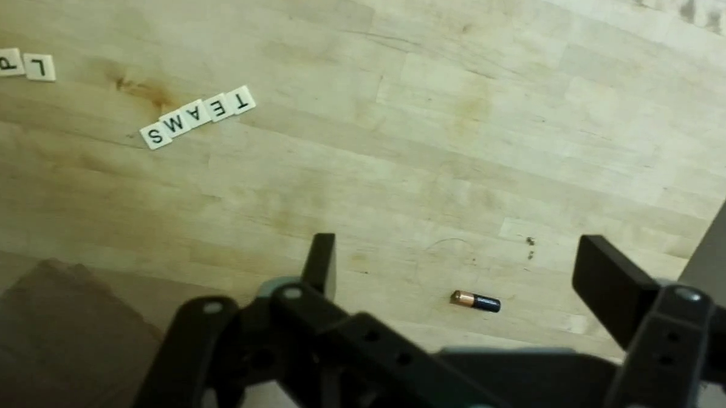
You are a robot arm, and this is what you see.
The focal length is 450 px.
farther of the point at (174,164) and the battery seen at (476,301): The battery seen at (476,301)
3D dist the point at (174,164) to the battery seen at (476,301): 12.4 in
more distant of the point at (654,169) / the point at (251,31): The point at (654,169)
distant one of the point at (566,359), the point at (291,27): The point at (291,27)
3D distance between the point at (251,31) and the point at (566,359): 13.0 in
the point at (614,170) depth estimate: 16.9 in
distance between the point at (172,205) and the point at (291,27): 7.2 in
